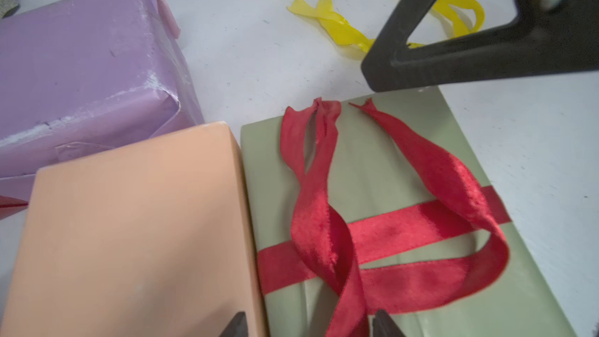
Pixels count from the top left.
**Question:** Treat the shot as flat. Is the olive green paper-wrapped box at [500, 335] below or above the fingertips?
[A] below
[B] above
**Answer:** [A] below

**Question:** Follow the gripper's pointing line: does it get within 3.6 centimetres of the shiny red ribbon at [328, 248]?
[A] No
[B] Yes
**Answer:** [B] Yes

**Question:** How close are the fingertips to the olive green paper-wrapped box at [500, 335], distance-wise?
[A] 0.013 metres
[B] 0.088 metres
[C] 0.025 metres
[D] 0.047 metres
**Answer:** [B] 0.088 metres

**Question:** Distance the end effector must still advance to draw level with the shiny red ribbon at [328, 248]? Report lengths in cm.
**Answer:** 2.3 centimetres

